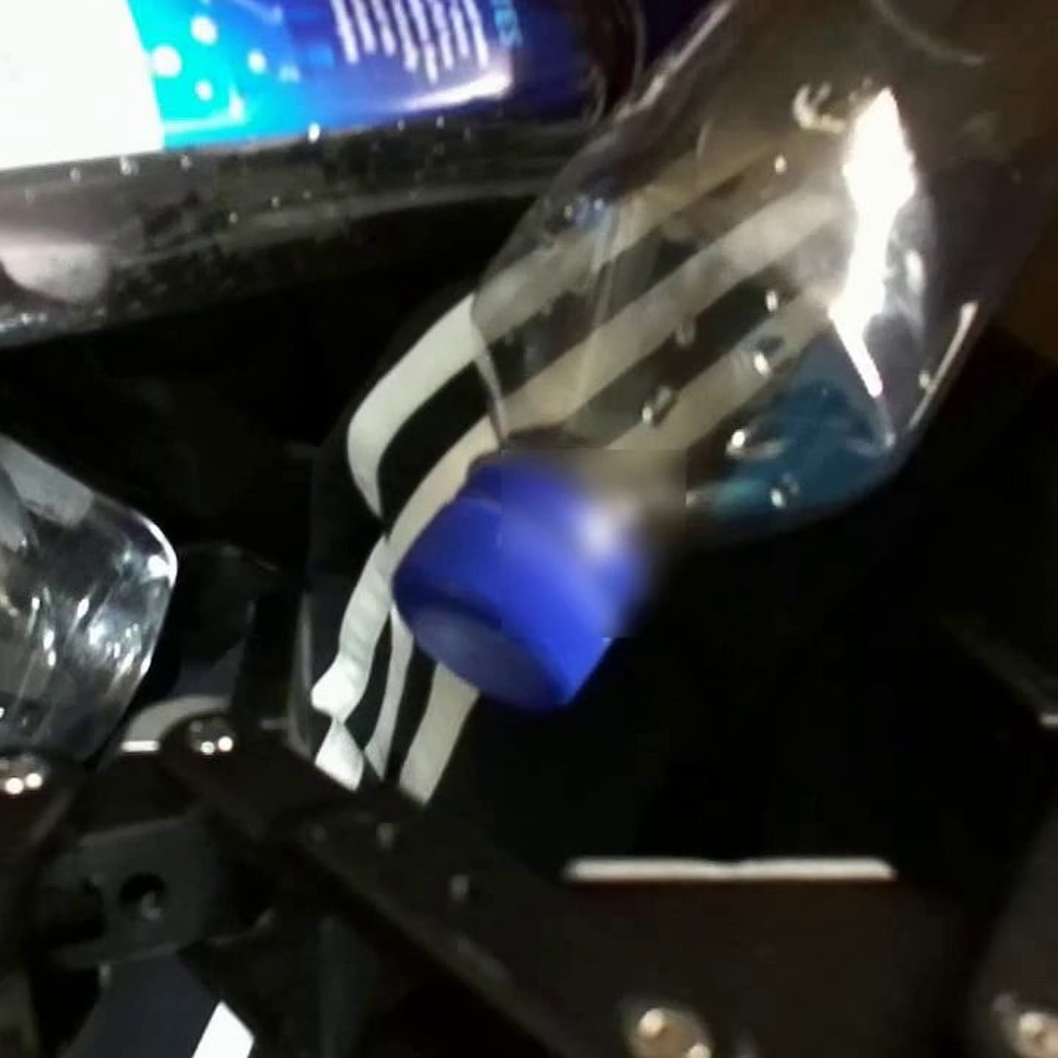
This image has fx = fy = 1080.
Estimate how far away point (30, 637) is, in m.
0.23
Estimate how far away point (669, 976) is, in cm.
7.4
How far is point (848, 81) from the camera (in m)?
0.15
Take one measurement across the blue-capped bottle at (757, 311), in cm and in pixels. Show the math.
Actual span: about 6.5 cm
Edge pixels: (550, 191), (931, 413)
Span in the image = sqrt((931 - 550)^2 + (413 - 191)^2) = 441 px
